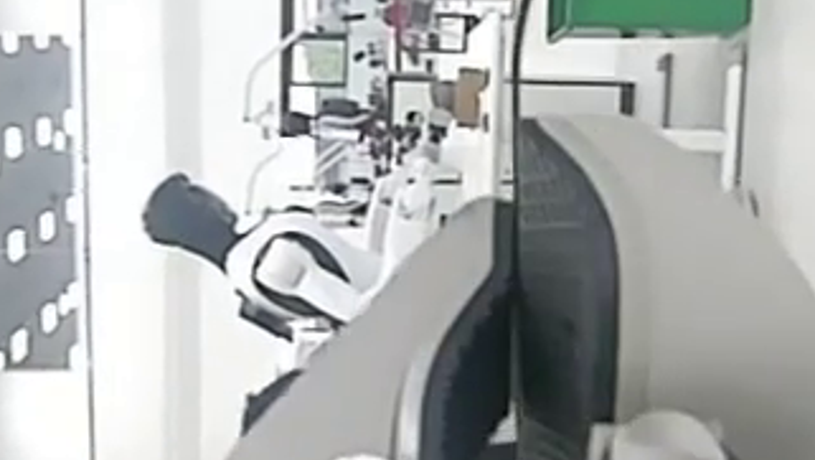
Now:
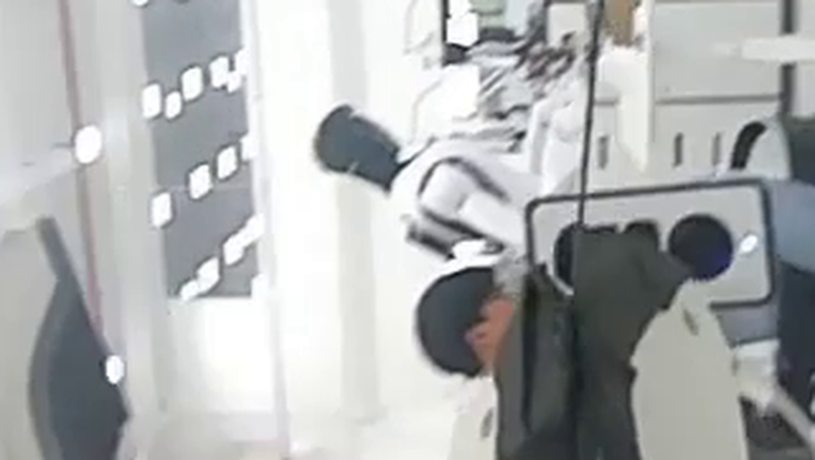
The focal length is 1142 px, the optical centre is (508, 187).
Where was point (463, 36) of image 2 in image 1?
[304, 107]
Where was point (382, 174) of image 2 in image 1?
[215, 246]
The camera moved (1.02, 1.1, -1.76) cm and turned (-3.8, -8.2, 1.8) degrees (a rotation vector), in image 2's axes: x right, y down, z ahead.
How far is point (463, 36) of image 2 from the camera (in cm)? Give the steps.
Match in image 1: (304, 107)
Lens distortion: small
Corrected for the turn = (304, 107) rotated by (3.8, 8.2, -1.8) degrees = (465, 36)
Disparity in x = 465 - 463 = 2 px, too small to triangulate
Depth ~ 750.5 cm
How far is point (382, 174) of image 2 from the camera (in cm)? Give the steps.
Match in image 1: (215, 246)
Lens distortion: small
Corrected for the turn = (215, 246) rotated by (3.8, 8.2, -1.8) degrees = (385, 176)
Disparity in x = 385 - 382 = 3 px, too small to triangulate
Depth ~ 298.4 cm
